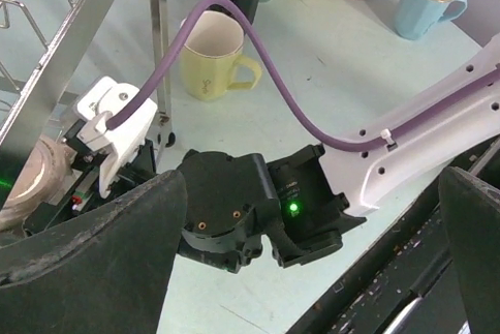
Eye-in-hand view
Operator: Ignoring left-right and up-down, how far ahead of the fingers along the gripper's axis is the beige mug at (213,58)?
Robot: 13.2 inches
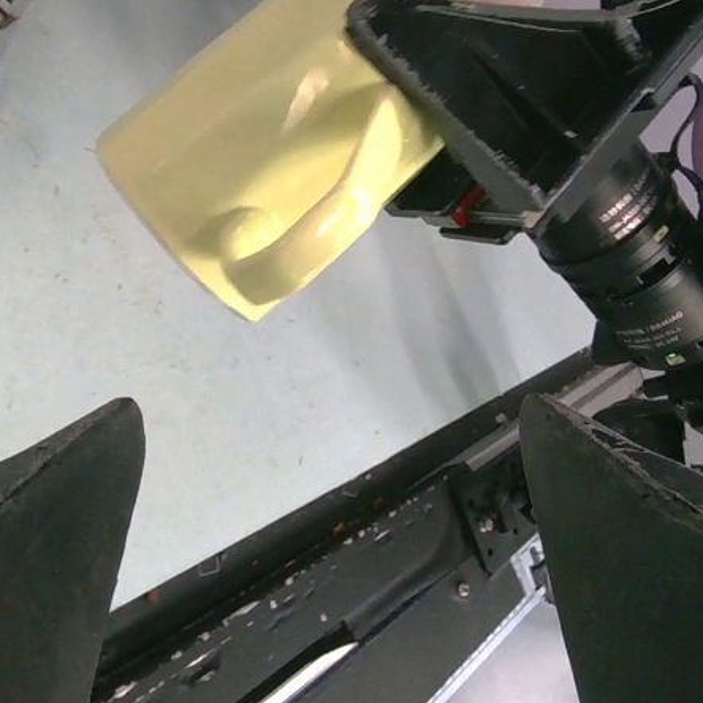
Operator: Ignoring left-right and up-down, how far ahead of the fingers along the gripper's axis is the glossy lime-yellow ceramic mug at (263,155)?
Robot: 3.4 inches
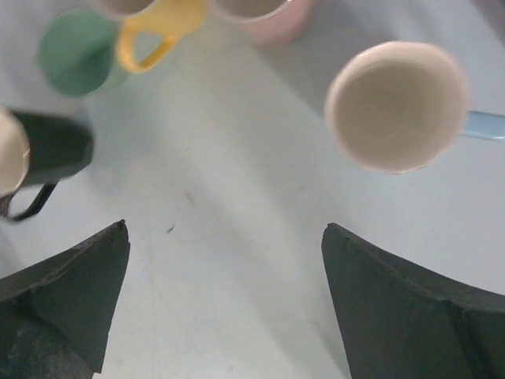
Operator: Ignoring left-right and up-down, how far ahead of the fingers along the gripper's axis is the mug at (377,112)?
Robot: 6.5 inches
